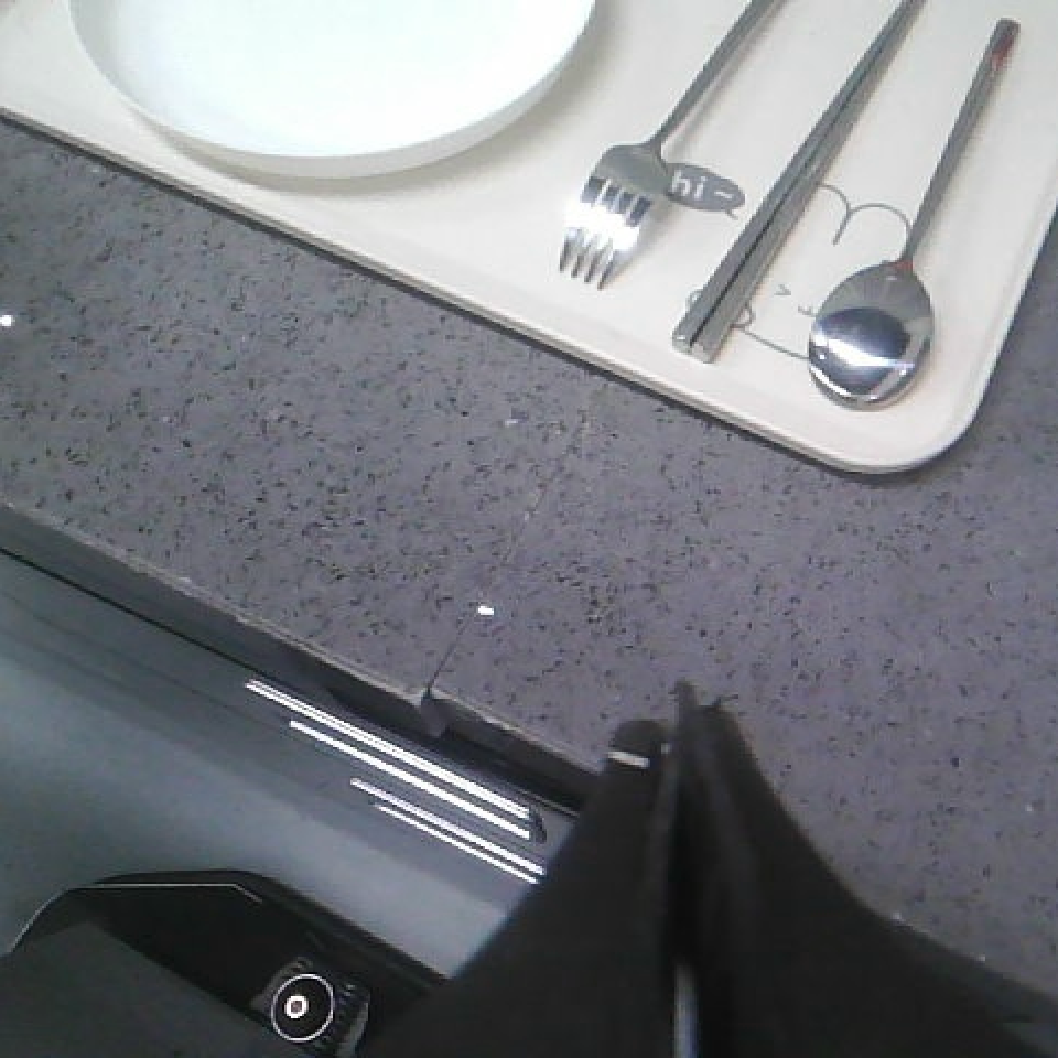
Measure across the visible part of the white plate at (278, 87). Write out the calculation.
Physical span ~ 14.4 cm
Edge pixels: (117, 88), (545, 88)
Span in the image = 545 - 117 = 428 px
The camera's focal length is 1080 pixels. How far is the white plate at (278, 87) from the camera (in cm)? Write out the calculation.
Depth = focal length * physical span / span in the image = 1080 * 14.4 / 428 = 36.3 cm
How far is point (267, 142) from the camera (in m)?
0.37
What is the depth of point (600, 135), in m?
0.38
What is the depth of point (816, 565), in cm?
31.5
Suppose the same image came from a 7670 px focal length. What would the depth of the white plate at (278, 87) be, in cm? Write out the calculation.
Depth = focal length * physical span / span in the image = 7670 * 14.4 / 428 = 258.1 cm
